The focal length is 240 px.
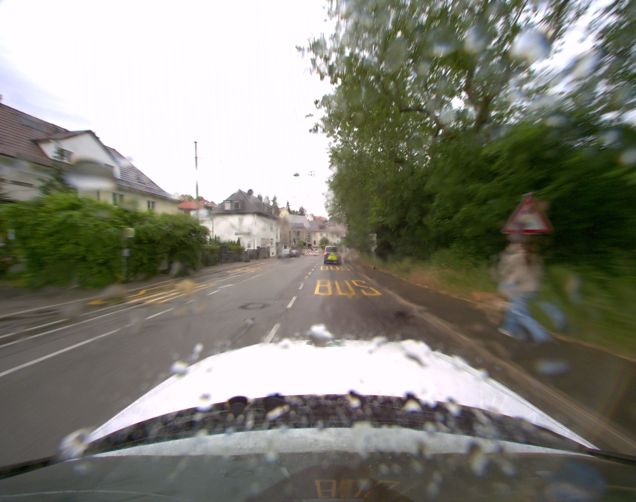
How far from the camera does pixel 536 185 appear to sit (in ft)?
23.3

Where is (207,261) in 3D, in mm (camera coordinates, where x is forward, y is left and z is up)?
(20211, 9740, -1005)

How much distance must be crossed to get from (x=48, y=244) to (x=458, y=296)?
14669 mm

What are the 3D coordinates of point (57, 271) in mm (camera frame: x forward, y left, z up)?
(9622, 10728, -891)

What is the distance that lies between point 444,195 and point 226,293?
8353 mm

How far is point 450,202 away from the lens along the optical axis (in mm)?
7961

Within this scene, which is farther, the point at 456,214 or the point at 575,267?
the point at 456,214

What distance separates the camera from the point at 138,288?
10026mm

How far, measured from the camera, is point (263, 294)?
840cm

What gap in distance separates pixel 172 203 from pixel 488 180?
102 ft

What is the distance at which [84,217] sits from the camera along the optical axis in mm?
9644

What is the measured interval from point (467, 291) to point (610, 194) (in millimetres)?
4439

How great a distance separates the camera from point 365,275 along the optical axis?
13115mm

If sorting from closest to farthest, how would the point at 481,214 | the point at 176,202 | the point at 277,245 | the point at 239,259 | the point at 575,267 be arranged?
1. the point at 575,267
2. the point at 481,214
3. the point at 239,259
4. the point at 176,202
5. the point at 277,245

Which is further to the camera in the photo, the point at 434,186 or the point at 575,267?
the point at 434,186

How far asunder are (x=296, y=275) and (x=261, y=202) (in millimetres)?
30383

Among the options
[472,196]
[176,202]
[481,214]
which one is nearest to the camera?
[481,214]

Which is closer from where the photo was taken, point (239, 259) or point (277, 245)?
point (239, 259)

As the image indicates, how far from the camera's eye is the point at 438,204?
932cm

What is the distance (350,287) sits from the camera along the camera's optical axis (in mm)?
10028

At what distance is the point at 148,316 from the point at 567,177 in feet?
34.6

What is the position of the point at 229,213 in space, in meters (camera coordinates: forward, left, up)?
(39.10, 15.25, 5.84)

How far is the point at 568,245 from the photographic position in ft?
21.9
